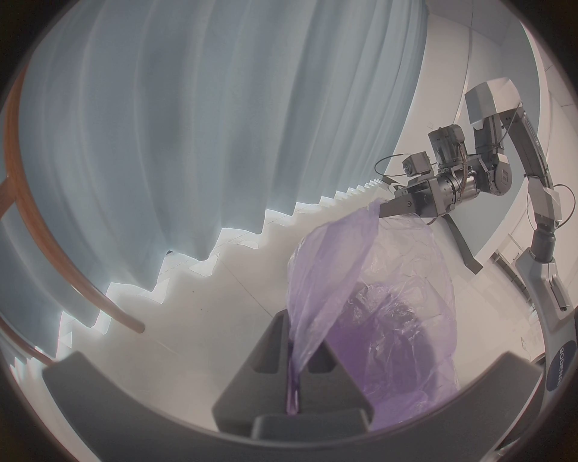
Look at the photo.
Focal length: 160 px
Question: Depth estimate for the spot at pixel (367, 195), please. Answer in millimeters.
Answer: 1231 millimeters

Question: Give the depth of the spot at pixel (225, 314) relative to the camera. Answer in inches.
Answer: 13.5 inches

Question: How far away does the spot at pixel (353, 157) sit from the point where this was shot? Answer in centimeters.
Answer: 87.4 centimeters

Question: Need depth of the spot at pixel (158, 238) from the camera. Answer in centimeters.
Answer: 33.5 centimeters

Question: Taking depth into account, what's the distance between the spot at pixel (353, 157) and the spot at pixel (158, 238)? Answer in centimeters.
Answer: 103.6 centimeters

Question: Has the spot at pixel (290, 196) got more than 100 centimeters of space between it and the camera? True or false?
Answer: false

